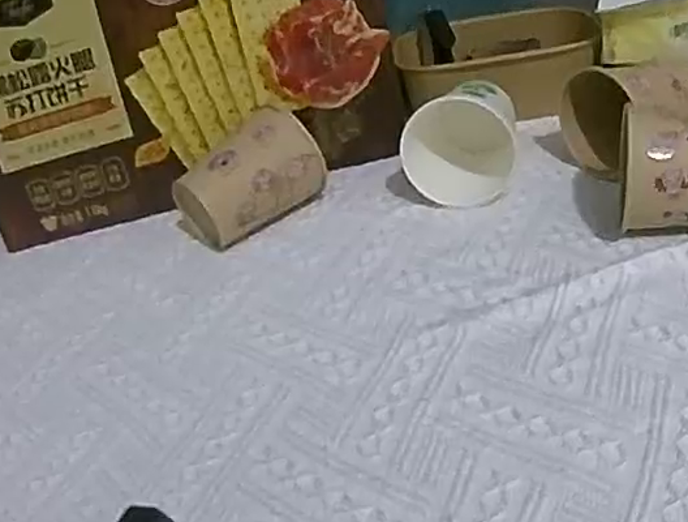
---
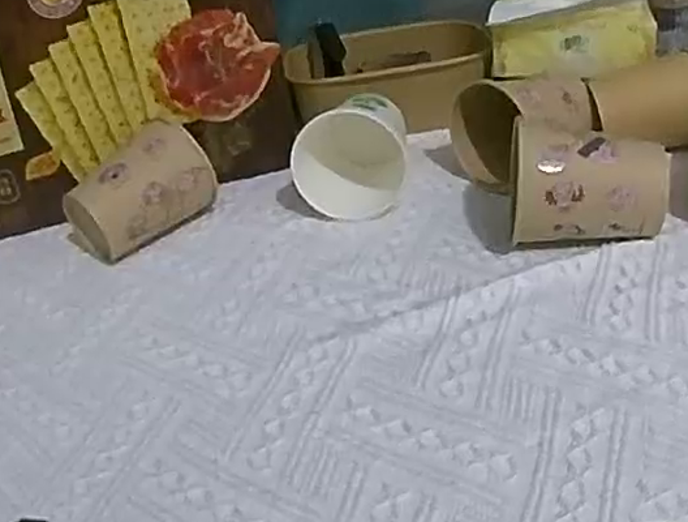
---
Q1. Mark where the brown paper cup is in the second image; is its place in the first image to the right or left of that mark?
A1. right

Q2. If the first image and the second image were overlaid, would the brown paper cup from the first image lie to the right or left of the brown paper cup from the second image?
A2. right

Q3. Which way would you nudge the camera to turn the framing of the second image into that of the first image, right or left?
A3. left

